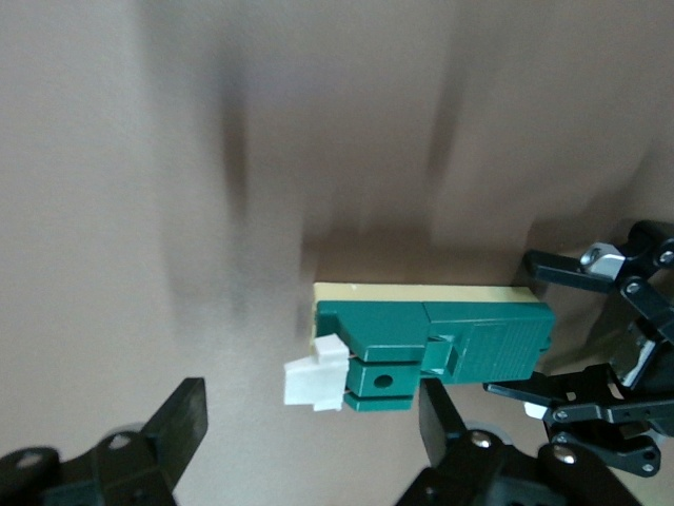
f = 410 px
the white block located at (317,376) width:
25 mm.
